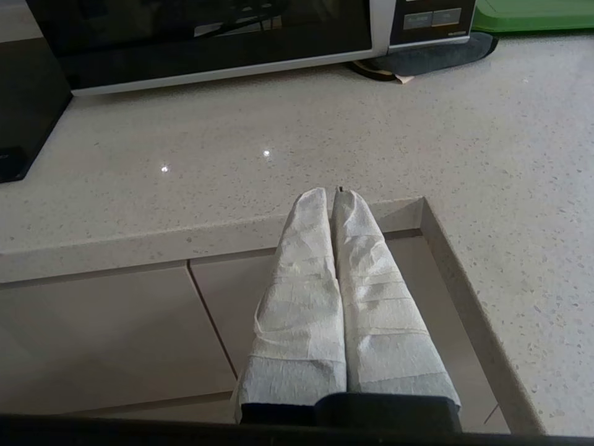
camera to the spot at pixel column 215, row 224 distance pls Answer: Close to 33.4 cm.
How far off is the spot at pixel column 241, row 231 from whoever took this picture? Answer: About 33.0 cm.
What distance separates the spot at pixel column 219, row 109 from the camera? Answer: I'd estimate 47.7 cm.
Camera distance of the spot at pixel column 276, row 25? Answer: I'd estimate 44.3 cm.
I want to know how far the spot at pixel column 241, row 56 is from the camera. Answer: It's 45.9 cm away.
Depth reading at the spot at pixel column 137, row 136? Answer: Estimated at 45.6 cm.
